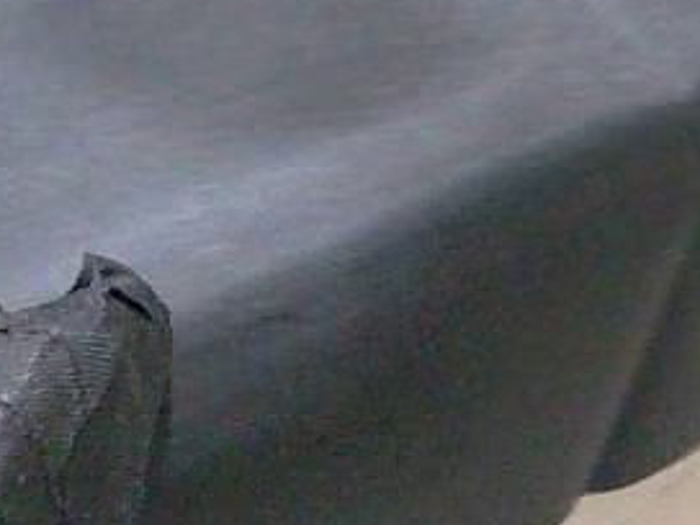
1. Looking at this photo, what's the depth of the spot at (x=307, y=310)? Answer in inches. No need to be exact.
5 in, roughly.
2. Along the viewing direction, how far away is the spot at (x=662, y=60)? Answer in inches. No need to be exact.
6 in from the camera.
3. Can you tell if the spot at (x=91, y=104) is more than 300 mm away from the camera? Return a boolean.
false
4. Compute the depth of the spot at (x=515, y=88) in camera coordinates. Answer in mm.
That's 149 mm.
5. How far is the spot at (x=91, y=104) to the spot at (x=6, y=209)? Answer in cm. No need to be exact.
My estimate is 2 cm.
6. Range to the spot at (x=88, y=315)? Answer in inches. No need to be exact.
About 3 in from the camera.
